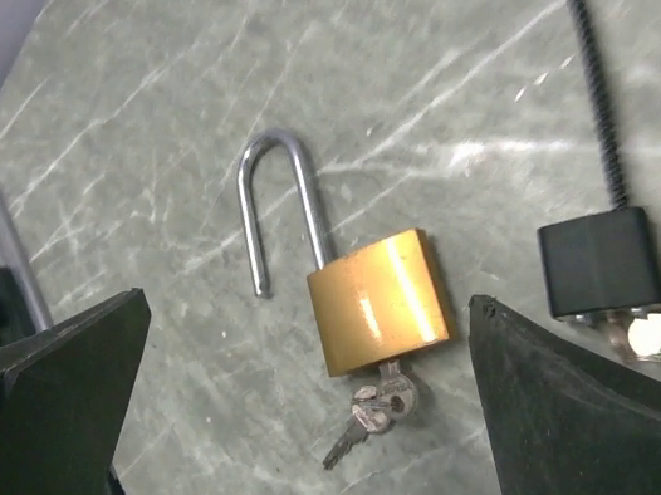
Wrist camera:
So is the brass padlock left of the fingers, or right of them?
right
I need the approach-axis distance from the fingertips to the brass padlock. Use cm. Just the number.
4.0
